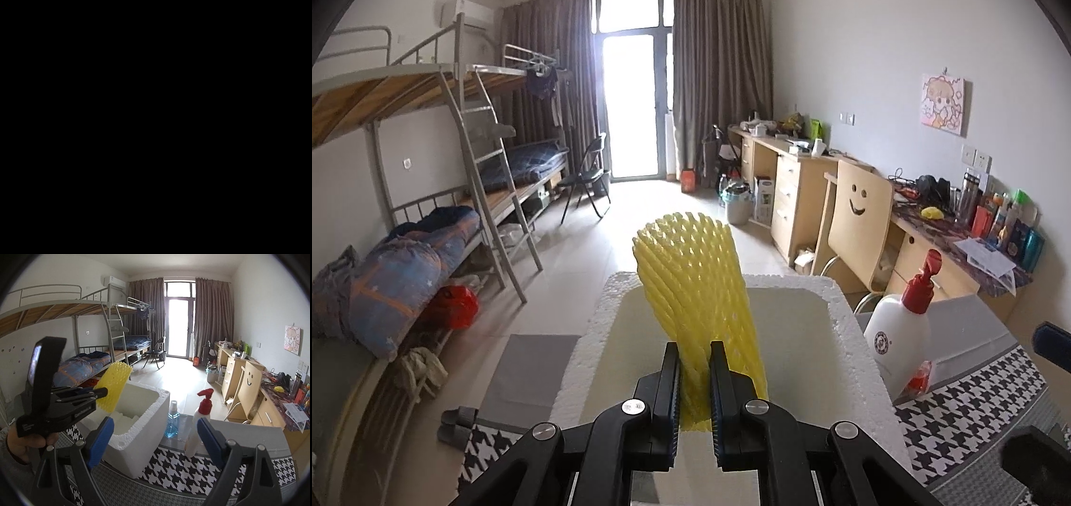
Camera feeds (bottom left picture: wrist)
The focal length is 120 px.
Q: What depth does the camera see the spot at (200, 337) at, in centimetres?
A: Approx. 307 cm.
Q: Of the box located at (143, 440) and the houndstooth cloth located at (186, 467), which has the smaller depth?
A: The box.
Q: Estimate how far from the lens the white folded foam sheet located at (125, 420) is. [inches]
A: Approx. 13 in.
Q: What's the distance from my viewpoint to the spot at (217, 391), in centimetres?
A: Approx. 202 cm.
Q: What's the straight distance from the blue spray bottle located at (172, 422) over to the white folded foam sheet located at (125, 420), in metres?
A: Approx. 0.14 m.
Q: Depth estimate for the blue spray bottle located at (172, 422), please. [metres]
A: Approx. 0.32 m.
